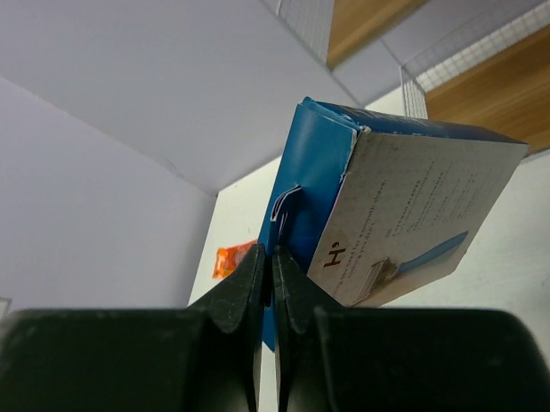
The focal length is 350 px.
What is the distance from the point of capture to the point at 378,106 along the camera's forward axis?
66.0 cm

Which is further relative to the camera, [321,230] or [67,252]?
[67,252]

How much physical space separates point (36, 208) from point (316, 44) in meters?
0.681

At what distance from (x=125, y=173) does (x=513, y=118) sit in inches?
32.23

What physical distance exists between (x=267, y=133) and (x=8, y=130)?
55.6 centimetres

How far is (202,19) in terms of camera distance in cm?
58.5

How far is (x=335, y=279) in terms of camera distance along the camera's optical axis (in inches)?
6.18

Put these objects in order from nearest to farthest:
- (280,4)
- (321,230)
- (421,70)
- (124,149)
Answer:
(321,230) < (280,4) < (421,70) < (124,149)

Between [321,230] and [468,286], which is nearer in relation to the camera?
[321,230]

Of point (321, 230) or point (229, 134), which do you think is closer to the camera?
point (321, 230)

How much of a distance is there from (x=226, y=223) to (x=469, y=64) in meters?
0.615

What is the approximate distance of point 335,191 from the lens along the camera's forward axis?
0.128m

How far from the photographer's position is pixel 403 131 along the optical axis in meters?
0.137

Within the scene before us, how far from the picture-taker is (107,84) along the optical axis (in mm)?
737

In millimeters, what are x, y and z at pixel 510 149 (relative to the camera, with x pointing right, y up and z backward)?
(136, 33, -202)

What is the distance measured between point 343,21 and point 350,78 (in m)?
0.291

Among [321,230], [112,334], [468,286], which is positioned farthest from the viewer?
[468,286]

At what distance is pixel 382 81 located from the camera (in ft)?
2.106

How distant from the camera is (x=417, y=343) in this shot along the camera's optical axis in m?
0.031

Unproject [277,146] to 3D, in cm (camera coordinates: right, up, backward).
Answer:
(0.5, 14.1, -83.0)

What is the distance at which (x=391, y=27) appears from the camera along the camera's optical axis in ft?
1.004

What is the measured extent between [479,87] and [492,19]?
88 mm

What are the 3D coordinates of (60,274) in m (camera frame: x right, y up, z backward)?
(-0.448, -0.143, -0.719)
